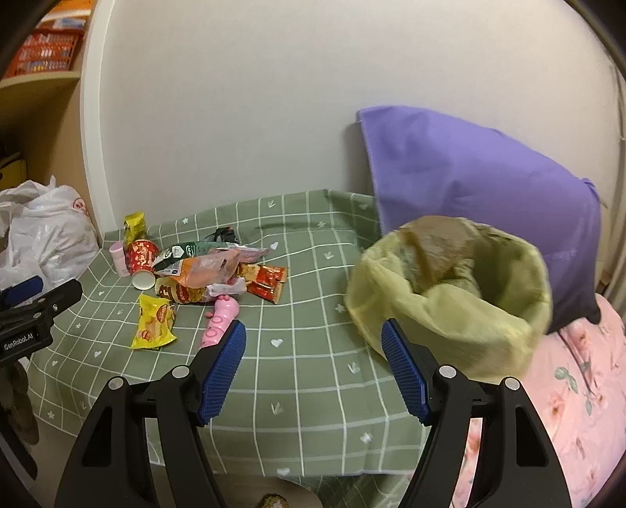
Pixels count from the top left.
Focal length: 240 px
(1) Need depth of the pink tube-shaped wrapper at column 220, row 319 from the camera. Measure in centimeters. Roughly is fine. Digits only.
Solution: 30
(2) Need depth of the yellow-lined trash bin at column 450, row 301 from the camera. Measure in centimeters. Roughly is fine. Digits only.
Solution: 20
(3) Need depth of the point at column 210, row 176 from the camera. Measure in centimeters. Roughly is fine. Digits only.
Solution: 45
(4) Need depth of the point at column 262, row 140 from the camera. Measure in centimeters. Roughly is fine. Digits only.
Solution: 42
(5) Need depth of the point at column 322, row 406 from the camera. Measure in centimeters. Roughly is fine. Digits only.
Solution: 23
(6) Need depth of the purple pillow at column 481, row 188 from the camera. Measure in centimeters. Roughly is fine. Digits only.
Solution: 35
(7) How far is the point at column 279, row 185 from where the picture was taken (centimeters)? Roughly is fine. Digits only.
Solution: 47
